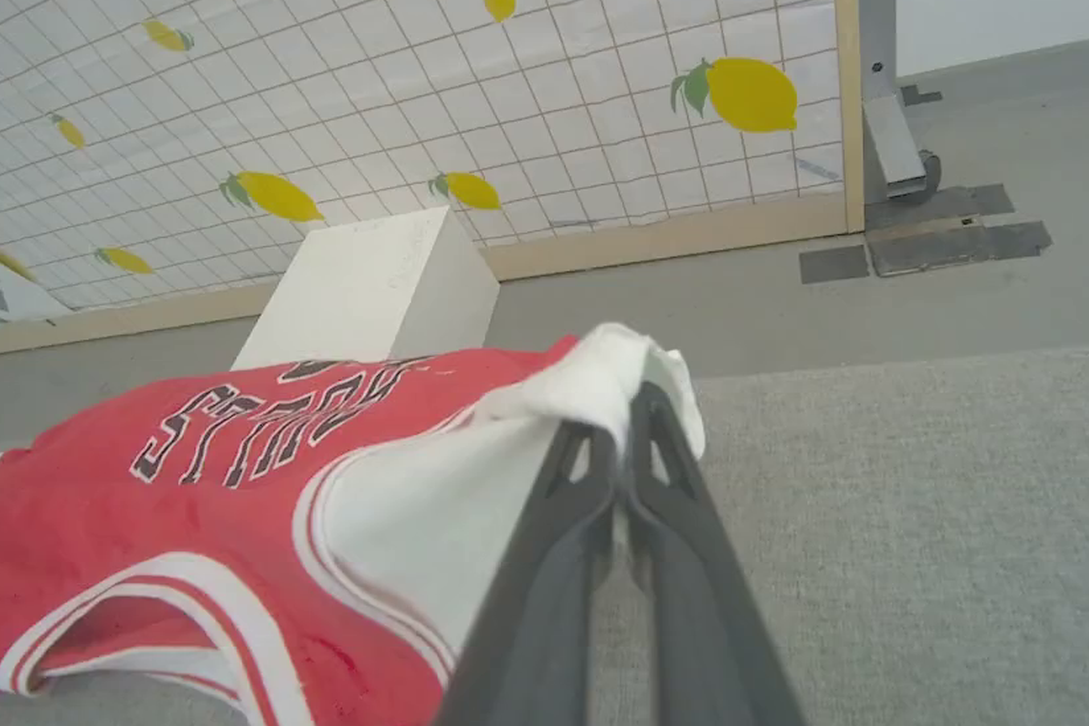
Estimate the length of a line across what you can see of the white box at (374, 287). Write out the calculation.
Physical size ≈ 27.0 cm
Edge pixels: (268, 301), (491, 273)
Apparent size = sqrt((491 - 268)^2 + (301 - 273)^2) = 225 px
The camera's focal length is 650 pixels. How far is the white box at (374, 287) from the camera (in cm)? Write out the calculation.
Distance = focal length * physical size / apparent size = 650 * 27.0 / 225 = 78.0 cm
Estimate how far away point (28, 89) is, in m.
0.723
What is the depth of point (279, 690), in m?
0.196
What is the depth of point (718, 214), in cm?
74.4
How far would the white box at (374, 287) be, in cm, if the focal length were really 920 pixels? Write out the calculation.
Distance = focal length * physical size / apparent size = 920 * 27.0 / 225 = 110.4 cm
